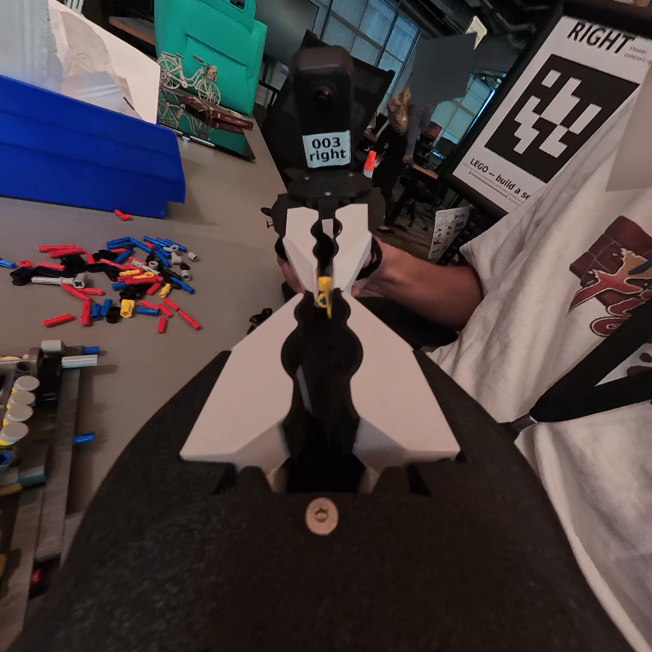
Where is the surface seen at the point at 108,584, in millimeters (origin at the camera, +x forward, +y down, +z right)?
(42, 40, -33)

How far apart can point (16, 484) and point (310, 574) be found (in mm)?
157

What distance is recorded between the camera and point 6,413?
11.6 centimetres

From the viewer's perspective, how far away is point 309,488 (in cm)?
18.2

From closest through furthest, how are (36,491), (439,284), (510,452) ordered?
(510,452) → (36,491) → (439,284)

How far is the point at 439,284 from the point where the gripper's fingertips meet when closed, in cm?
27.3

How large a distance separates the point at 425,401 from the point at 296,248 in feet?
0.448

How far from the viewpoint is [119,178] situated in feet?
0.927

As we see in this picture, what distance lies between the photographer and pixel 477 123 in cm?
56.6

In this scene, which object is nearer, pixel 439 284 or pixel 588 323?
pixel 588 323

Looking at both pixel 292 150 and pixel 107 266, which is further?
pixel 292 150

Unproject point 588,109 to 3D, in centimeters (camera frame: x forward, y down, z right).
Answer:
(44.9, -35.5, 43.1)

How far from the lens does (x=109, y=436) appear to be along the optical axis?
0.160m

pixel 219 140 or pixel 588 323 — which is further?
pixel 219 140

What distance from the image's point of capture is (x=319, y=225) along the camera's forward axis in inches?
8.21

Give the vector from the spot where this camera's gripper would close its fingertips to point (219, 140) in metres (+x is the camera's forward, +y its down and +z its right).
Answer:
(0.505, -0.431, -0.255)

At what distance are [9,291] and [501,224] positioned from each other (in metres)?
0.498

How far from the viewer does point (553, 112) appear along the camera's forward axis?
48.0cm

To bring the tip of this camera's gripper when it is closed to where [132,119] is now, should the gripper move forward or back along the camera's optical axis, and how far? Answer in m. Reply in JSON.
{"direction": "forward", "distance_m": 0.097}

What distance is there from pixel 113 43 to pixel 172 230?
0.243m

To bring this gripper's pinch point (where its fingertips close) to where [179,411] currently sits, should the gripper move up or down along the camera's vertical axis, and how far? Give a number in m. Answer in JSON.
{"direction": "down", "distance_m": 0.038}

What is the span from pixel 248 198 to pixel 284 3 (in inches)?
258.73

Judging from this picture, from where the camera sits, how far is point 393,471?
60mm

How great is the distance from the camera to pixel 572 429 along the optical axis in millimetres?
194

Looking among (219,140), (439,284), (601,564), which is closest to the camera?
(601,564)

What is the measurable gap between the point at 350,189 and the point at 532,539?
23.4cm

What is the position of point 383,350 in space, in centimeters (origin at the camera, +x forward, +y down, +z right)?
(9.6, 0.9, 2.0)
